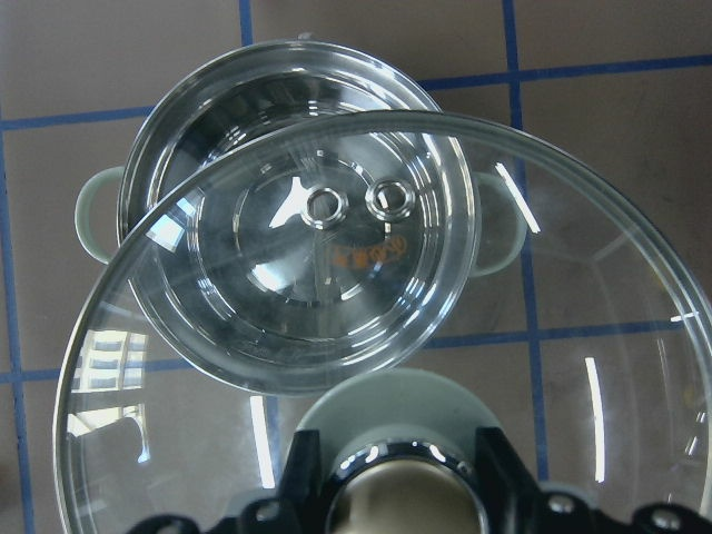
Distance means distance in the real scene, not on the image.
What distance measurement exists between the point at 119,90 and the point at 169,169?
6.68 inches

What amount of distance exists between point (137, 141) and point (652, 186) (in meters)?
0.429

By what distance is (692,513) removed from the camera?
10.2 centimetres

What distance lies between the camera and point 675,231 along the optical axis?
1.516 feet

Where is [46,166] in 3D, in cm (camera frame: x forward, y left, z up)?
(48.0, 29.7, 9.1)

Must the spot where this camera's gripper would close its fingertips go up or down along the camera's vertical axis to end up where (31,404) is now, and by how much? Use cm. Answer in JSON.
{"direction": "down", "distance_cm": 7.2}

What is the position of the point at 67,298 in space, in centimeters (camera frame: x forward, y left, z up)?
(48.0, 27.7, -3.3)

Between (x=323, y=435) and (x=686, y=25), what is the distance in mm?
509

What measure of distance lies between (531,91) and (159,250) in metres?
0.379

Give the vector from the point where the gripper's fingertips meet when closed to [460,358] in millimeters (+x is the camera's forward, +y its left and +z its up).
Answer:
(308, -78, -27)

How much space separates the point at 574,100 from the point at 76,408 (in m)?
0.451

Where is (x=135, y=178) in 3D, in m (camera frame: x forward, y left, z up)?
(0.349, 0.154, 0.058)

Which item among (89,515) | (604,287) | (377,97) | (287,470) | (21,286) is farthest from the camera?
(21,286)

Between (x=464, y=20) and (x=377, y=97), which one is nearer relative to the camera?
(x=377, y=97)

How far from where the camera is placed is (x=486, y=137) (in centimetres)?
19.4

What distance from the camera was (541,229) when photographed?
8.48 inches

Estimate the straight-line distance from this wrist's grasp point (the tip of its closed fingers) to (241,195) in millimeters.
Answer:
120

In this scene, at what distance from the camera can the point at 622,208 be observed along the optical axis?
0.617 ft

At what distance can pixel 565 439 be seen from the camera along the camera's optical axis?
1.528 ft

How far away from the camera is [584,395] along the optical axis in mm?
465

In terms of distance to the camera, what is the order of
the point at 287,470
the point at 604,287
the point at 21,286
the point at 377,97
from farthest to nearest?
the point at 21,286, the point at 604,287, the point at 377,97, the point at 287,470

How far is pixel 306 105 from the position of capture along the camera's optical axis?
0.385 meters

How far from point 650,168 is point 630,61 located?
98mm

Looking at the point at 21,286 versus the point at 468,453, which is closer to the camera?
the point at 468,453

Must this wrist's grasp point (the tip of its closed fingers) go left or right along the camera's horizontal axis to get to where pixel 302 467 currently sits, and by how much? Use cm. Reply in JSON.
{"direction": "left", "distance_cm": 2.6}

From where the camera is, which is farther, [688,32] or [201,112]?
[688,32]

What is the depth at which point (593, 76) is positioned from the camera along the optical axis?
46.3 cm
